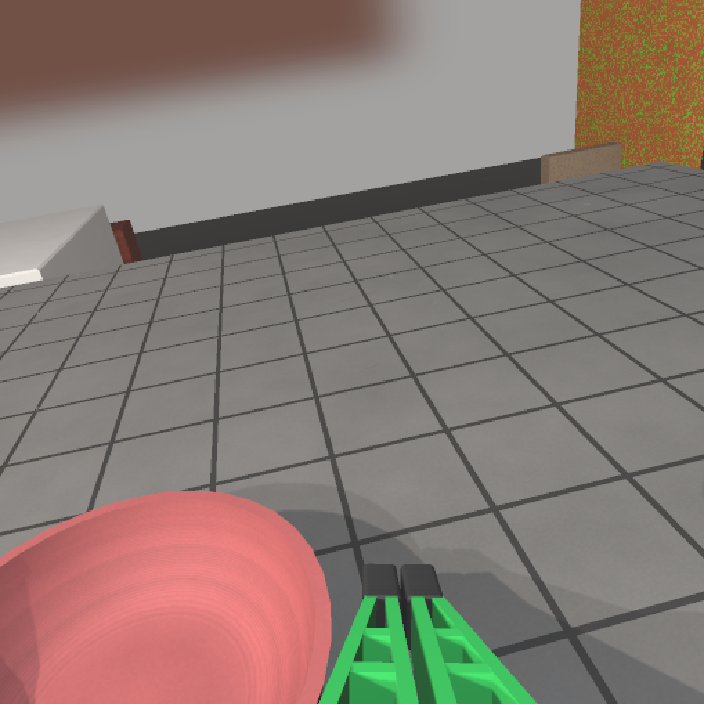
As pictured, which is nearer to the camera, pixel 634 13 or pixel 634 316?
pixel 634 316

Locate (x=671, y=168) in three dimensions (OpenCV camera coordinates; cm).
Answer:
(24.9, -14.3, 44.4)

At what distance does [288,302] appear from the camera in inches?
12.11

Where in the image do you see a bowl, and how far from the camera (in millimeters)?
(148,631), 128 millimeters

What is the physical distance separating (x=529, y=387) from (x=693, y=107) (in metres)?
1.452

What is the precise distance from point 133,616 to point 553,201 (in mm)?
380

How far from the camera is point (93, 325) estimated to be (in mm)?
318

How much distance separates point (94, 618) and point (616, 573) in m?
0.121

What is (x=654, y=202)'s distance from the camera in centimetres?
37.2

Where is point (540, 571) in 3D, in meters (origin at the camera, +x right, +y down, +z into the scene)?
(0.044, 0.051, 0.132)

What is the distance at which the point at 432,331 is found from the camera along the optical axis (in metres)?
0.252

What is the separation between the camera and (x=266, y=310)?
0.989ft

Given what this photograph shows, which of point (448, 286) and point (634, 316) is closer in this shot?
point (634, 316)

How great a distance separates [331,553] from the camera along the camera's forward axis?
0.146m

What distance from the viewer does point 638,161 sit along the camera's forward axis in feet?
4.990

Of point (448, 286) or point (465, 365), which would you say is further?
point (448, 286)

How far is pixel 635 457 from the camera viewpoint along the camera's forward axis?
6.37 inches

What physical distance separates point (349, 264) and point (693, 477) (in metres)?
0.235
